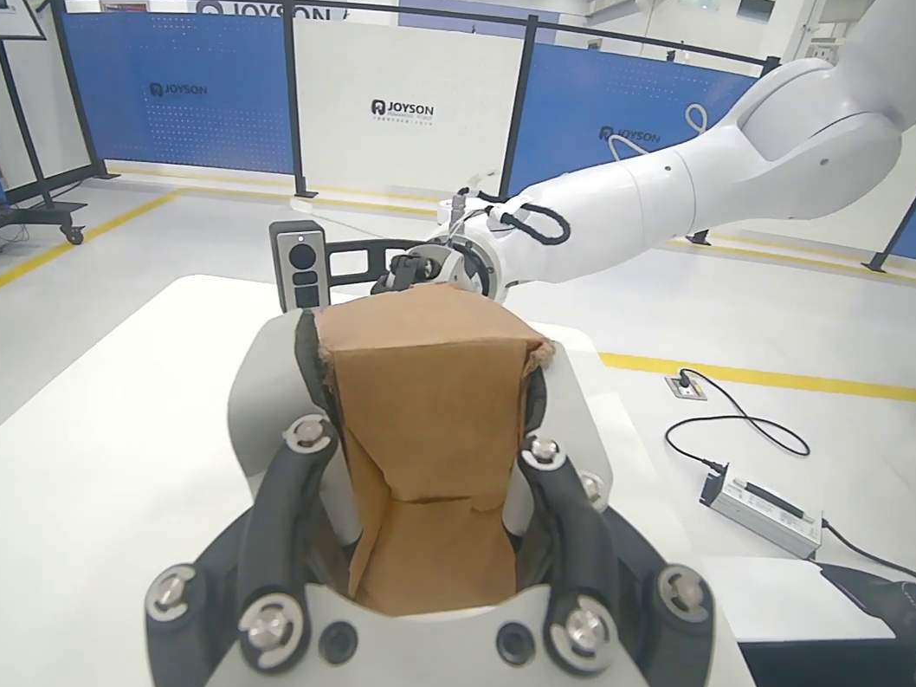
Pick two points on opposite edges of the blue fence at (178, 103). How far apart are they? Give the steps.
Real size ~ 90.6 cm
Opposite edges: (176, 162), (182, 13)
Size in pixels = sqrt((182 - 176)**2 + (162 - 13)**2) = 149 px
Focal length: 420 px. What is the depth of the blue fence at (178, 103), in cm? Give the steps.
Depth = focal length * real size / size in pixels = 420 * 90.6 / 149 = 255.4 cm
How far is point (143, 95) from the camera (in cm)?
260.0
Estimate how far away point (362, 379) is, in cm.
10.9
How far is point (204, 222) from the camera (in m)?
2.351
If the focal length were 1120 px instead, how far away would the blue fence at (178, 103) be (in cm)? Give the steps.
Depth = focal length * real size / size in pixels = 1120 * 90.6 / 149 = 681.0 cm
